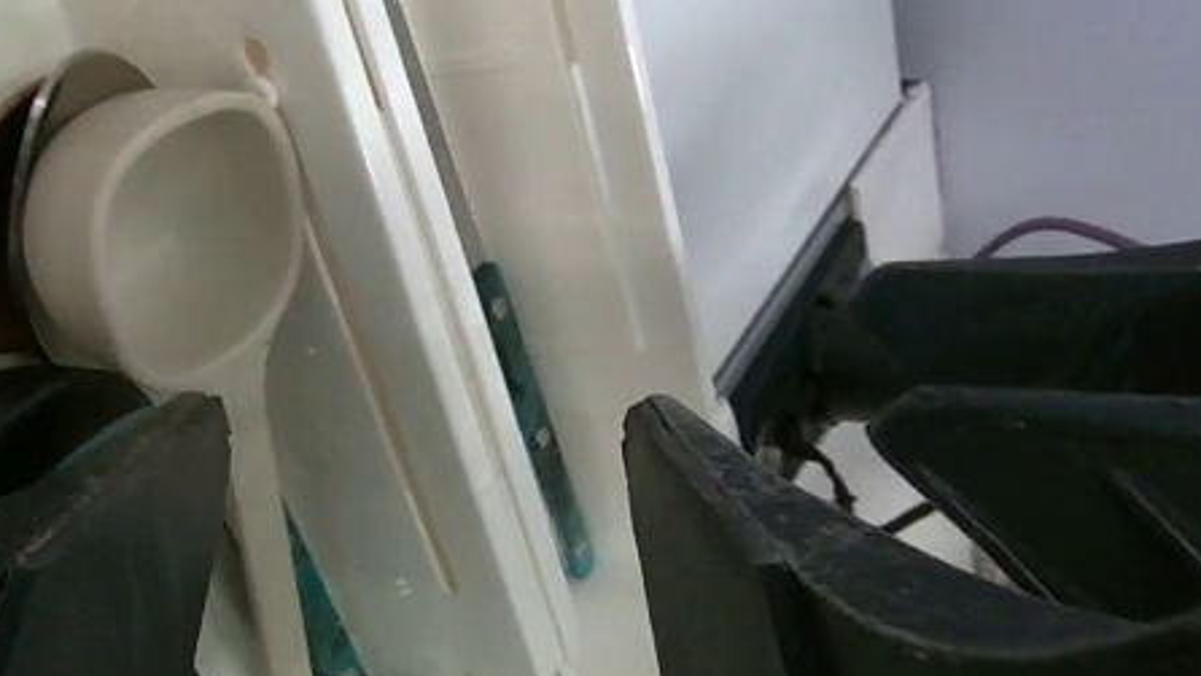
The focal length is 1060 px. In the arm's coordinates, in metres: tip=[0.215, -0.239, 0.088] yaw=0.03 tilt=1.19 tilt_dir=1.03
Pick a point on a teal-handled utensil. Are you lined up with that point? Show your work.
Teal-handled utensil: at (332, 653)
Spot straight below the gripper: (92, 383)
Offset right in the picture ≈ 0.058 m
Offset up in the picture ≈ -0.065 m
Picture right, in the arm's axes = (cos(yaw), sin(yaw)) = (cos(0.03), sin(0.03)) = (1.000, 0.030)
Picture up, in the arm's axes = (-sin(yaw), cos(yaw)) = (-0.030, 1.000)
Move = offset right × picture right + offset up × picture up = 0.058 × (1.000, 0.030) + (-0.065) × (-0.030, 1.000) = (0.060, -0.063) m
New position = tip + move = (0.215, -0.239) + (0.060, -0.063) = (0.275, -0.302) m
Distance to move = √(0.060² + (-0.063)²) = 0.087 m
Lined up (within 0.02 m)? 0.087 ≥ 0.02, so no
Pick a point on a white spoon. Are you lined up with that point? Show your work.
White spoon: at (170, 259)
Spot straight below the gripper: (92, 383)
Offset right in the picture ≈ -0.010 m (as if seen from straight overhead; perspective puts the point's pixel right of the landing spot)
Offset up in the picture ≈ 0.022 m
Picture right, in the arm's axes = (cos(yaw), sin(yaw)) = (cos(0.03), sin(0.03)) = (1.000, 0.030)
Picture up, in the arm's axes = (-sin(yaw), cos(yaw)) = (-0.030, 1.000)
Move = offset right × picture right + offset up × picture up = -0.010 × (1.000, 0.030) + 0.022 × (-0.030, 1.000) = (-0.011, 0.022) m
New position = tip + move = (0.215, -0.239) + (-0.011, 0.022) = (0.204, -0.217) m
Distance to move = √((-0.011)² + 0.022²) = 0.025 m
Lined up (within 0.02 m)? 0.025 ≥ 0.02, so no
